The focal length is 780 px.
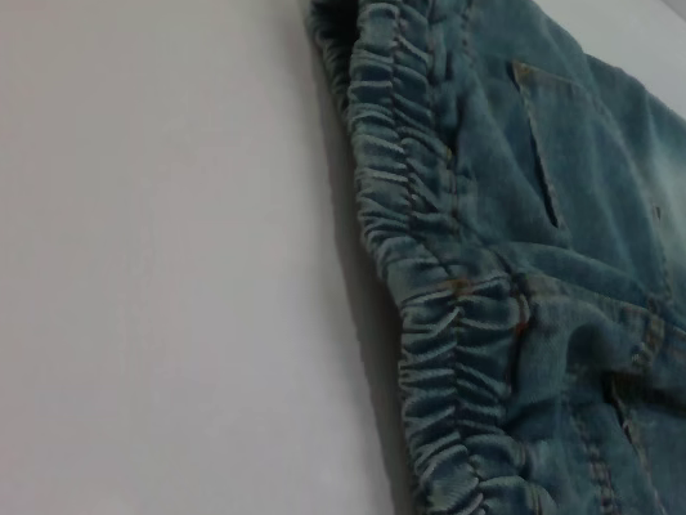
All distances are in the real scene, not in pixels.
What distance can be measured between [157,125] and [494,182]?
0.477ft

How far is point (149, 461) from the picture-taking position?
20.5cm

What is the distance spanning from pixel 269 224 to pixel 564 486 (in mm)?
145

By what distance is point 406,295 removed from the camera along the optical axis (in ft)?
0.869

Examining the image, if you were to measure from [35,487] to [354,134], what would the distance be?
0.170 metres

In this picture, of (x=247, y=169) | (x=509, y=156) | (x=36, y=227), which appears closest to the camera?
(x=36, y=227)

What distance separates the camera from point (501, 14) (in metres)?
0.408

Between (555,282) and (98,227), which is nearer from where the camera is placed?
(98,227)

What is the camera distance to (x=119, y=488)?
0.645 ft

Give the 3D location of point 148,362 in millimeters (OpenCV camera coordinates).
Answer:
(-53, 29, 215)

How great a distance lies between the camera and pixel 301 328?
25.9cm

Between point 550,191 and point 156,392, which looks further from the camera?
point 550,191

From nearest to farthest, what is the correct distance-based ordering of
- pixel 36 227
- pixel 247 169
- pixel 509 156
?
1. pixel 36 227
2. pixel 247 169
3. pixel 509 156

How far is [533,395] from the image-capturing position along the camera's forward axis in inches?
11.19

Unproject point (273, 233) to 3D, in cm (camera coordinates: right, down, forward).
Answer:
(-2.4, -0.8, 26.6)

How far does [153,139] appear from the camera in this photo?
0.805 ft

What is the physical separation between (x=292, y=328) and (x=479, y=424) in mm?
72

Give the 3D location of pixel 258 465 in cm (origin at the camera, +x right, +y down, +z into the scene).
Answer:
(-2.4, 6.0, 22.7)

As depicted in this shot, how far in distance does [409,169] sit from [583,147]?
0.168 m

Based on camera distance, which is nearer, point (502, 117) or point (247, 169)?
point (247, 169)

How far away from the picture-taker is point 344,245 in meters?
0.289

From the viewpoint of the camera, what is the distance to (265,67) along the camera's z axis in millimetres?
296

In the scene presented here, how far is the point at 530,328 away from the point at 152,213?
13.7 cm
